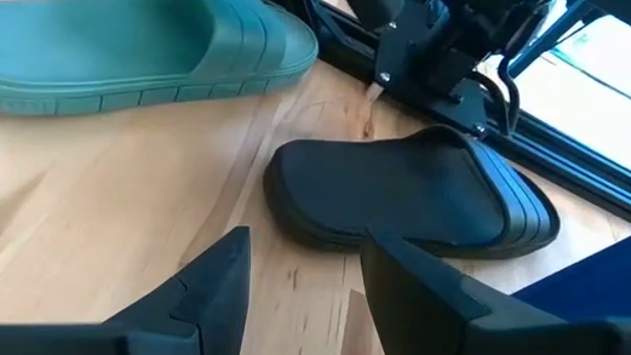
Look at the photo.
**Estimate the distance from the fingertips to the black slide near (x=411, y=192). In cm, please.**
21.7cm

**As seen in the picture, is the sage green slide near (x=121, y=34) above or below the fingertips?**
above

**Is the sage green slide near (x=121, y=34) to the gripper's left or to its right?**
left

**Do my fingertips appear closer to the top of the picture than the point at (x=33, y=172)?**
no

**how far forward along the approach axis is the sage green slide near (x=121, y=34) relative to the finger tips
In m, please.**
0.218m

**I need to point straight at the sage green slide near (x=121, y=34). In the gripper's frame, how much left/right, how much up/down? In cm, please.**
12.3cm to the left and 5.2cm up

